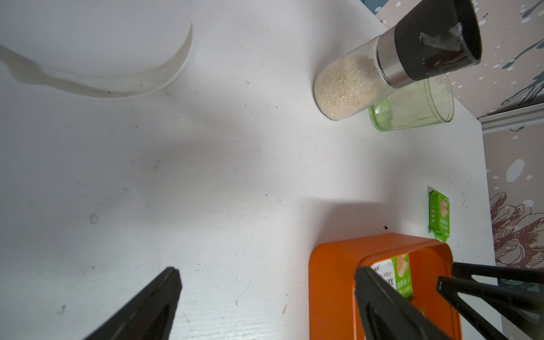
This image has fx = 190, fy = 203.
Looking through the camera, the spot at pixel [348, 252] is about 7 inches away.
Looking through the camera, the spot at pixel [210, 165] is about 6 inches away.
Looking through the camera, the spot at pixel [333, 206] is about 9 inches away.
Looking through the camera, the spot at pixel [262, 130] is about 7 inches away.
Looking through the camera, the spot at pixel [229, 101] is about 7 inches away.
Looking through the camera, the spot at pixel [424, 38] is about 5 inches away.
